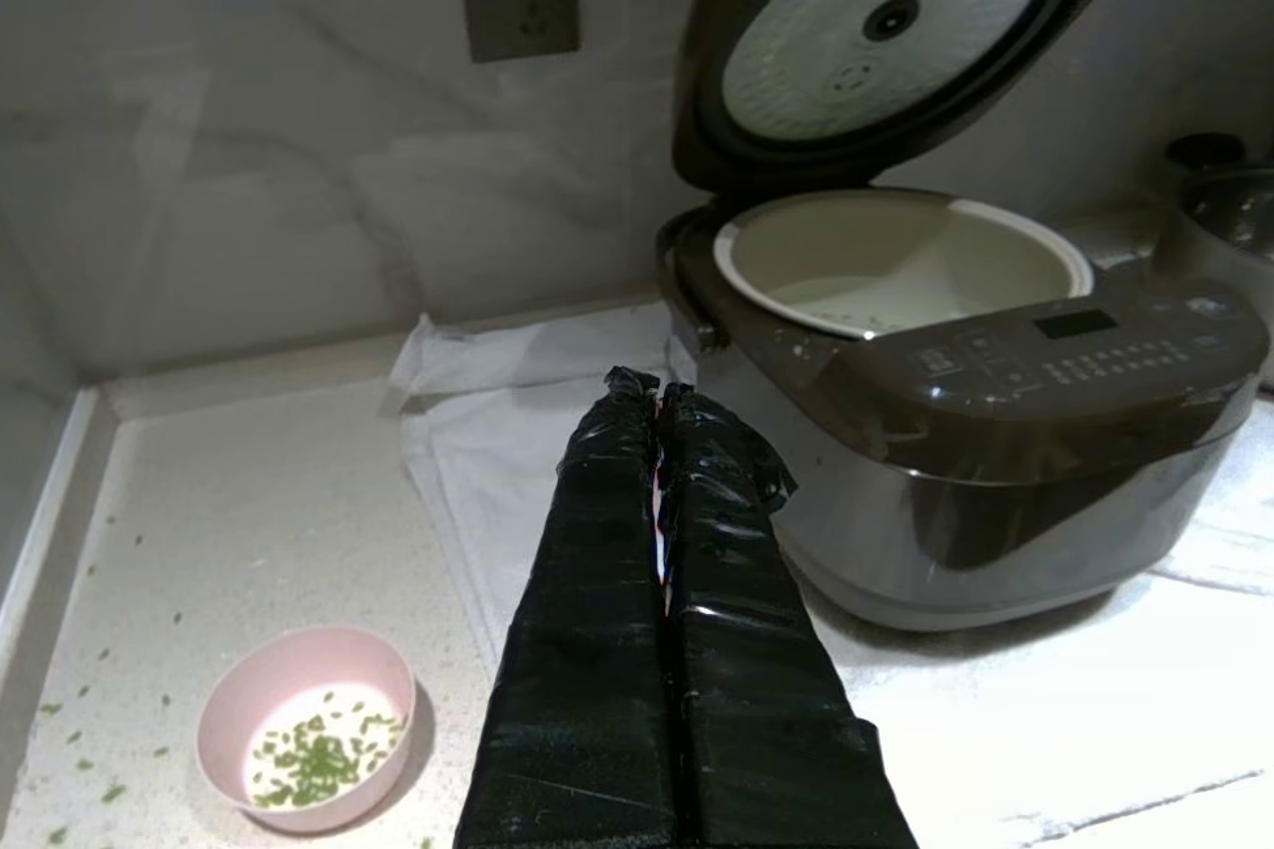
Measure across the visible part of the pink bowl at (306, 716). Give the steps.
Actual size: about 11.9 cm
Edge pixels: (306, 630), (306, 832)
Size in the image = 832 - 630 = 202 px
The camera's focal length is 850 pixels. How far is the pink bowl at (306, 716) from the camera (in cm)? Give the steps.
Depth = focal length * actual size / size in the image = 850 * 11.9 / 202 = 50.1 cm
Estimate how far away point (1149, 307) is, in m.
0.438
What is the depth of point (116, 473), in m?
0.722
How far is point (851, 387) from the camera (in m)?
0.422
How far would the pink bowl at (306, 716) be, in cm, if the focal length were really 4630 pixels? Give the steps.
Depth = focal length * actual size / size in the image = 4630 * 11.9 / 202 = 272.8 cm
